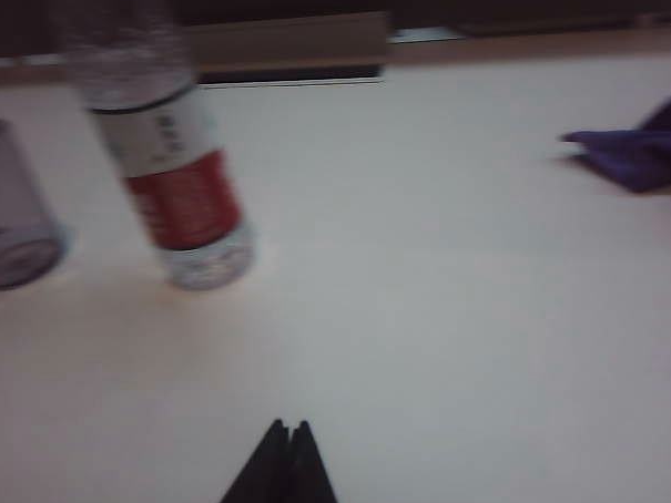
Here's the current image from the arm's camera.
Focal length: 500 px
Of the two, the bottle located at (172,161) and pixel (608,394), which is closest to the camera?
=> Pixel (608,394).
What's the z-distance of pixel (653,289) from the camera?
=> Approximately 28.0cm.
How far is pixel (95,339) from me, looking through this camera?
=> Approximately 31.2cm.
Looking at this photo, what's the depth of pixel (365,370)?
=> Approximately 26.4cm.
